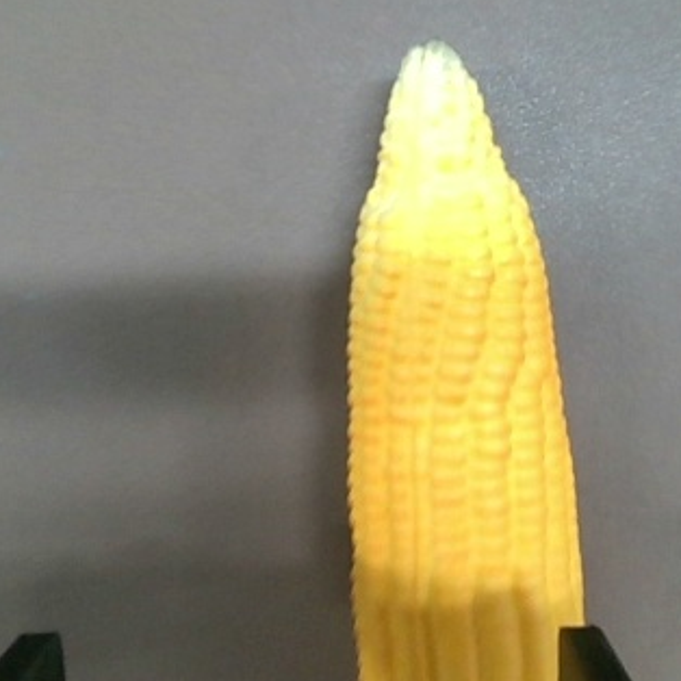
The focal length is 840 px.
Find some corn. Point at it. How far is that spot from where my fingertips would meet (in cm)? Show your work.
Where the fingertips would meet: pixel (314, 643), depth ~ 16.4 cm
Corn: pixel (463, 491), depth ~ 16.1 cm
Ahead = object depth - fingertip depth = 16.1 - 16.4 = -0.3 cm
Right of the fingertips ~ 2.9 cm
Down from the fingertips ~ -3.0 cm
Distance = sqrt(ahead**2 + right**2 + down**2) = sqrt((-0.3)**2 + 2.9**2 + (-3.0)**2) = 4.2 cm
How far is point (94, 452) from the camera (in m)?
0.198
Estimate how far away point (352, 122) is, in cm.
18.8
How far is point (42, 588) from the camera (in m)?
0.203
